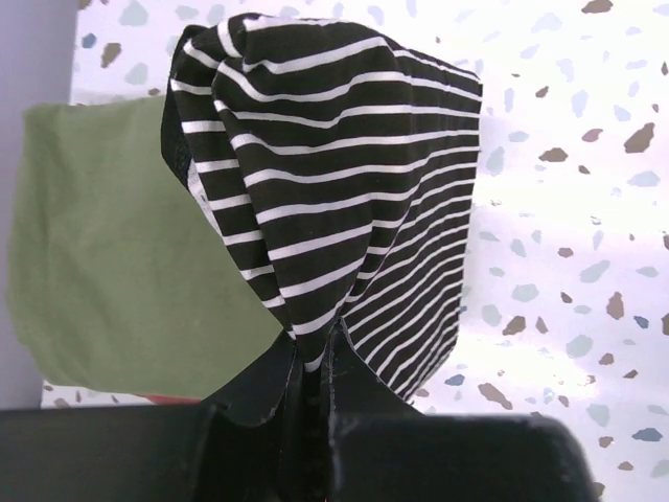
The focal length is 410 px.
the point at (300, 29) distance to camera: 10.5 cm
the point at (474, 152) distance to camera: 21.9 cm
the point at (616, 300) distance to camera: 30.5 cm
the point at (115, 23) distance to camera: 36.3 cm
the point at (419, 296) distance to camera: 18.9 cm
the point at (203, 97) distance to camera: 10.2 cm
